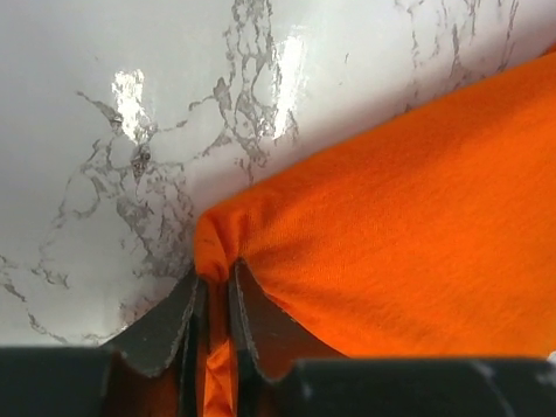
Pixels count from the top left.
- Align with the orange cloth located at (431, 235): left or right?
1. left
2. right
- 2
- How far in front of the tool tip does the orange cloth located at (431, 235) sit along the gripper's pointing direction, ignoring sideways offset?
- 2.5 centimetres.
